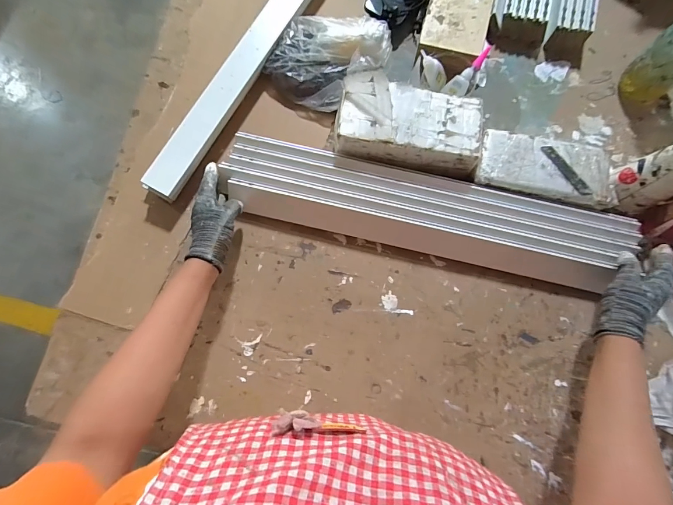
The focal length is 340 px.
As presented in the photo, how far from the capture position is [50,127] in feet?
5.428

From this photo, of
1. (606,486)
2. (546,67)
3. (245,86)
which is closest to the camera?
(606,486)

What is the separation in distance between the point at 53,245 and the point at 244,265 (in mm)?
1551

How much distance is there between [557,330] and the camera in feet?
1.782

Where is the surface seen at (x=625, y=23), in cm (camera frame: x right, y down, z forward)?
(56.7, -45.1, 66.5)

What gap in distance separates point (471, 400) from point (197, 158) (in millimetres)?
583

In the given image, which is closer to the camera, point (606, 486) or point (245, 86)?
point (606, 486)

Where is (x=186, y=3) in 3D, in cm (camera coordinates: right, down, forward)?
(-29.6, -49.1, 66.9)

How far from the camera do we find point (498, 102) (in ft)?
2.092

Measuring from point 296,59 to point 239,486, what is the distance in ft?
2.050

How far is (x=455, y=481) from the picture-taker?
0.726 ft

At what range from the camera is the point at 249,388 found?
521 mm

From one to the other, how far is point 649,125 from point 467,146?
1.299 feet

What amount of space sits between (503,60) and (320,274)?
550 millimetres

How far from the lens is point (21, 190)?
5.076ft

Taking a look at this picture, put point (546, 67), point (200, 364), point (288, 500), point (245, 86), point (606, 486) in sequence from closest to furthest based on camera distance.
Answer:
point (288, 500)
point (606, 486)
point (200, 364)
point (245, 86)
point (546, 67)

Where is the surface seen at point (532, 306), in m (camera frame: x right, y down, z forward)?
(0.319, 0.088, 0.552)

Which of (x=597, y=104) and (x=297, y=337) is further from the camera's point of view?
(x=597, y=104)

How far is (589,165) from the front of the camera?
0.533 metres

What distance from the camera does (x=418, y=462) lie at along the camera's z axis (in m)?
0.227

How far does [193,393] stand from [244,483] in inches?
14.52

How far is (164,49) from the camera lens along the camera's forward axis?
634 millimetres
